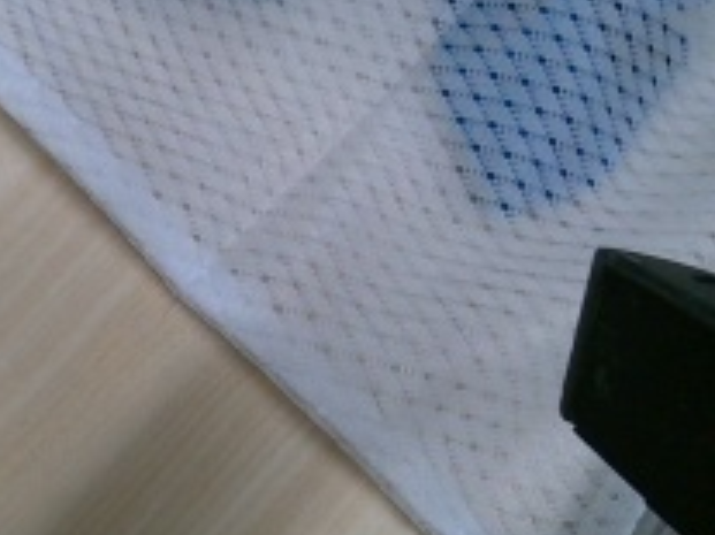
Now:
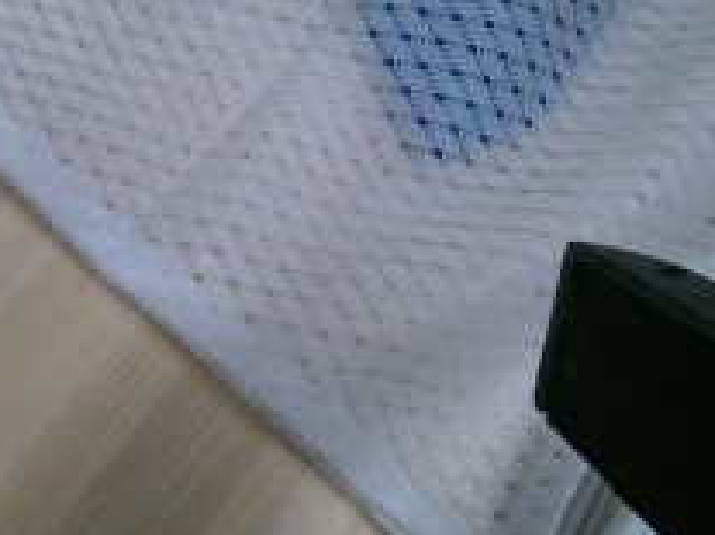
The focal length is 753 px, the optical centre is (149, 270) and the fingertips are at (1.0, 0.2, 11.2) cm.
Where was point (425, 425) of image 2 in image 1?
[486, 460]
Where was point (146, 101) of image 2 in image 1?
[233, 145]
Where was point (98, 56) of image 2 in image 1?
[190, 102]
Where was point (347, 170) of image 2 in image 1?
[417, 218]
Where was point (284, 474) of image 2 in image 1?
[352, 499]
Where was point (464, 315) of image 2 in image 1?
[528, 358]
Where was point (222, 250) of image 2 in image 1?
[302, 284]
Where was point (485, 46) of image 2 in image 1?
[551, 109]
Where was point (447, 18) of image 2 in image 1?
[516, 83]
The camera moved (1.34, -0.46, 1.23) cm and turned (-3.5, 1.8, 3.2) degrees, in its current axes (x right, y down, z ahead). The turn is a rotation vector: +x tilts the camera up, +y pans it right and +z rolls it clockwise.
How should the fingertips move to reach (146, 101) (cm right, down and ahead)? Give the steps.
Match in image 1: (233, 145)
Lens distortion: small
With the camera's turn undone = (233, 145) rotated by (3.5, -1.8, -3.2) degrees = (202, 94)
Disparity in x = 202 − 146 = 56 px
Pixels from centre = 202 − 149 = 53 px
Depth = (focal length × move right − pixels from centre × move ahead) ÷ disparity = (753 × 1.34 − 53 × 1.23) ÷ 56 = (1009.02 − 65.19) ÷ 56 = 943.83 ÷ 56 = 16.9 cm
Right of the camera = (x − centre x) × depth ÷ focal length = (146 − 149) × 16.9 ÷ 753 = -0.1 cm
Down from the camera = (y − centre y) × depth ÷ focal length = (101 − 270) × 16.9 ÷ 753 = -3.8 cm
From the fingertips = (right, down, depth) − fingertips = (-0.1, -3.8, 16.9) − (1.0, 0.2, 11.2) = (-1.1, -4.0, 5.7) cm
Would the fingertips close on that exact spot? no
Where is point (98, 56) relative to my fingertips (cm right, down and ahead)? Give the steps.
Match in image 1: (190, 102)
Lens distortion: small
With the camera's turn undone = (190, 102) rotated by (3.5, -1.8, -3.2) degrees = (156, 52)
Disparity in x = 156 − 98 = 58 px
Pixels from centre = 156 − 149 = 7 px
Depth = (focal length × move right − pixels from centre × move ahead) ÷ disparity = (753 × 1.34 − 7 × 1.23) ÷ 58 = (1009.02 − 8.61) ÷ 58 = 1000.41 ÷ 58 = 17.2 cm
Right of the camera = (x − centre x) × depth ÷ focal length = (98 − 149) × 17.2 ÷ 753 = -1.2 cm
Down from the camera = (y − centre y) × depth ÷ focal length = (56 − 270) × 17.2 ÷ 753 = -4.9 cm
From the fingertips = (right, down, depth) − fingertips = (-1.2, -4.9, 17.2) − (1.0, 0.2, 11.2) = (-2.2, -5.1, 6.0) cm
Would the fingertips close on that exact spot? no
